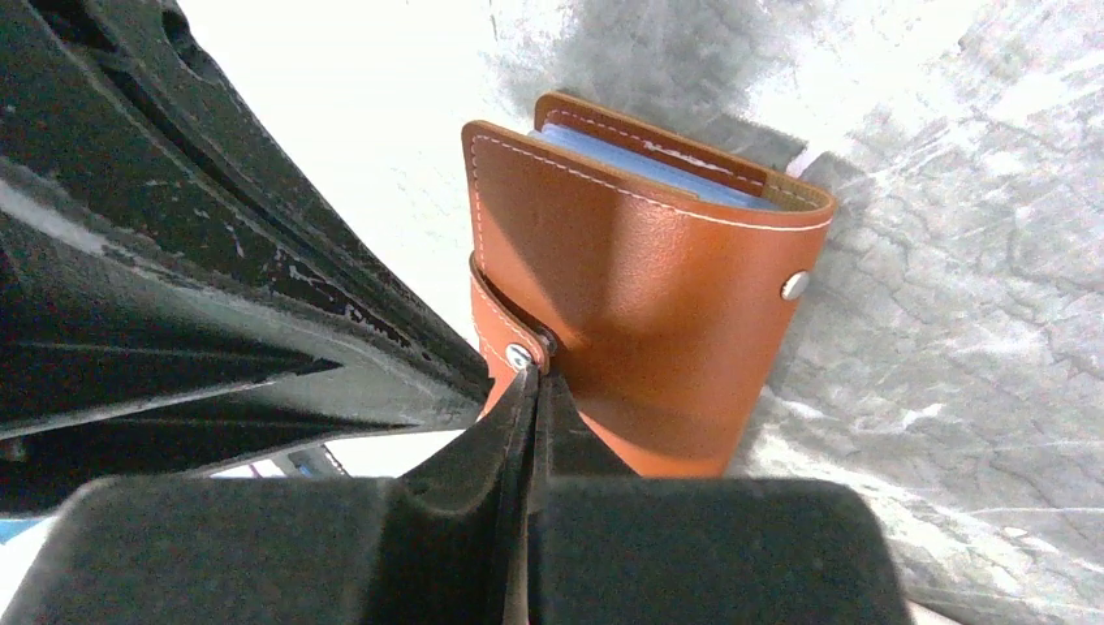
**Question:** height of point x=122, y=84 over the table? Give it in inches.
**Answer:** Its height is 3.4 inches.

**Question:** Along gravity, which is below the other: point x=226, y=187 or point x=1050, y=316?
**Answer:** Point x=1050, y=316 is lower.

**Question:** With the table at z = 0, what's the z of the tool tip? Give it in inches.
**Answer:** The drop is 1.0 inches.

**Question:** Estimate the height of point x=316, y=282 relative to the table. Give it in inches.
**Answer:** It's 3.0 inches up.

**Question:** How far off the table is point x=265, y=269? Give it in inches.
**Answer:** It's 3.3 inches up.

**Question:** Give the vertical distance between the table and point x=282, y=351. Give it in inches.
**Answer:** Its height is 3.2 inches.

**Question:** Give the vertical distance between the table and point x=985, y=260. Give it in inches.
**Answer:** Its height is 0.0 inches.

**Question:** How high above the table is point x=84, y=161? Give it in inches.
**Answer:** It's 3.8 inches up.

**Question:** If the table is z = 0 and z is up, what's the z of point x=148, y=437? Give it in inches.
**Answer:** Its height is 3.9 inches.

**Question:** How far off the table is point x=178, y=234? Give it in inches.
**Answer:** It's 3.6 inches up.

